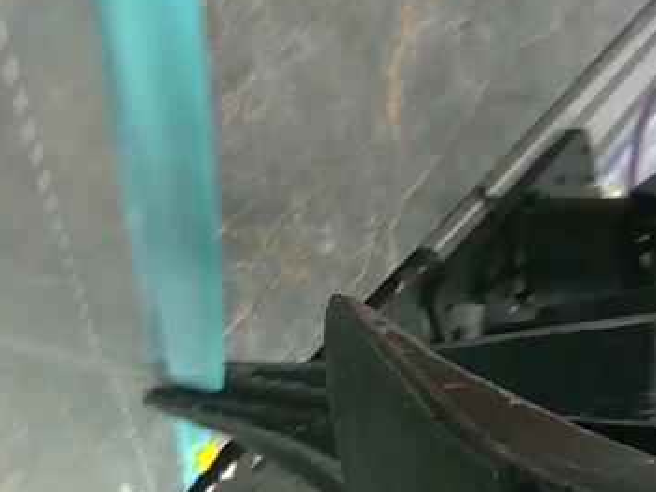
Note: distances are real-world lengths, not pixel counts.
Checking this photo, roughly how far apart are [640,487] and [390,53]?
35.2cm

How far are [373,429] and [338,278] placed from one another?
265mm

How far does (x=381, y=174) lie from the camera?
0.407 meters

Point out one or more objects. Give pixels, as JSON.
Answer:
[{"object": "zipper", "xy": [148, 47]}]

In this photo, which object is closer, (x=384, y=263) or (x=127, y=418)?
(x=127, y=418)

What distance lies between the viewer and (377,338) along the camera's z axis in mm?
128

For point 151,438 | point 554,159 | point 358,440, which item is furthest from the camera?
point 554,159

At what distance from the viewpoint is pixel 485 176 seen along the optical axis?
484mm

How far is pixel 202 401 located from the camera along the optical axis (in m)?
0.205

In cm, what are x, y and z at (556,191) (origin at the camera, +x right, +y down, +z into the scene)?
(13.4, -3.4, 52.7)

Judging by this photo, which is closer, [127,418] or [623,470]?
[623,470]

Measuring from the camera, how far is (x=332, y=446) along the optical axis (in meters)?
0.198

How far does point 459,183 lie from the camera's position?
46.1 centimetres

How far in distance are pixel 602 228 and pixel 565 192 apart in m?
0.089

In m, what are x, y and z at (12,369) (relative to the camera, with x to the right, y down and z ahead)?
(-0.104, 0.042, 0.254)

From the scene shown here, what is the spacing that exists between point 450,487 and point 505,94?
0.432m

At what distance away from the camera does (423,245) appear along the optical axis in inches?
17.35

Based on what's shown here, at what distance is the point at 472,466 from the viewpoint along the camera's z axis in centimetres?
8.5
